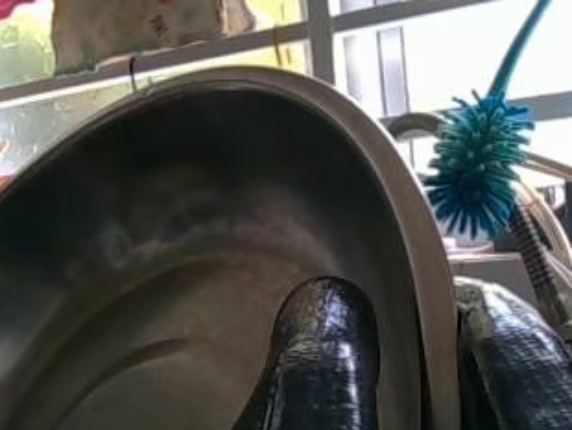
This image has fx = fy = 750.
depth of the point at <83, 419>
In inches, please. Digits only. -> 7.8
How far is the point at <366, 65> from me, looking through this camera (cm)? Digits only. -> 75.5
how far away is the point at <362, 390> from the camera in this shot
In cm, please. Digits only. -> 7.1
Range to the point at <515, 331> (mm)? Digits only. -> 78
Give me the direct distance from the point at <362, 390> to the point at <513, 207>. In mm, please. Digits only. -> 400
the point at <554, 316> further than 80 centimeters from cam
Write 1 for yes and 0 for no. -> 0
